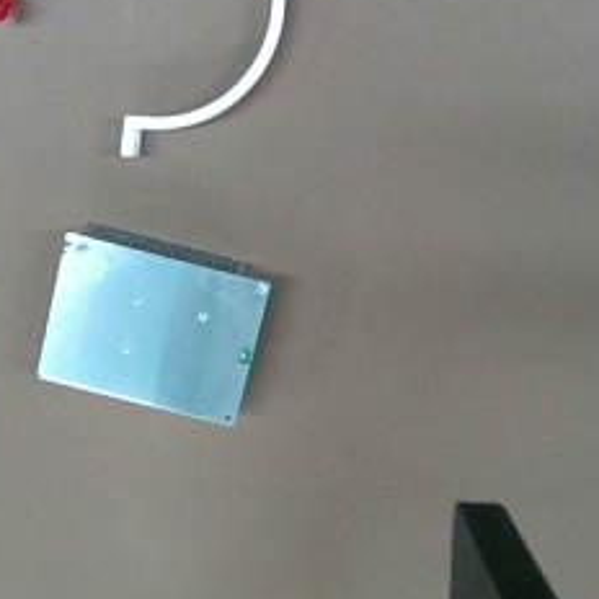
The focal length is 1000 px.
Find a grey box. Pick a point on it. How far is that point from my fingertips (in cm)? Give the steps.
Where the fingertips would meet: at (157, 557), depth: about 16.4 cm
Grey box: at (156, 321), depth: about 62.6 cm
Forward = object depth - fingertip depth = 62.6 - 16.4 = 46.2 cm
Right of the fingertips: about -2.9 cm
Down from the fingertips: about 2.7 cm
Total distance = sqrt(forward^2 + right^2 + down^2) = sqrt(46.2^2 + (-2.9)^2 + 2.7^2) = 46.4 cm
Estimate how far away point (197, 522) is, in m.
0.69
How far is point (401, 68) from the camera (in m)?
0.62
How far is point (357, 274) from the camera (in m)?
0.65
